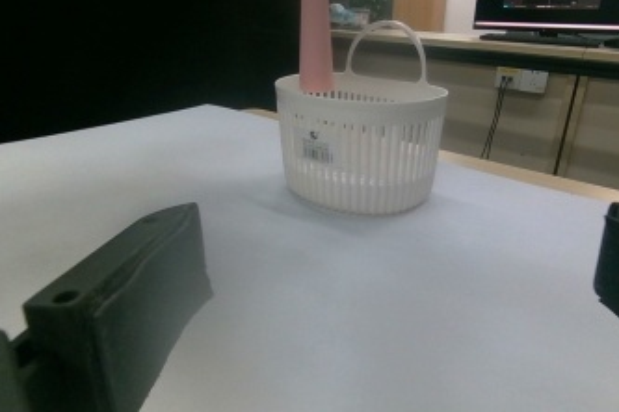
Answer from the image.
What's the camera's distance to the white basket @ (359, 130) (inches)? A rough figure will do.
It's 12 in away.
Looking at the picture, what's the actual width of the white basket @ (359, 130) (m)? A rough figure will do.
0.14 m wide.
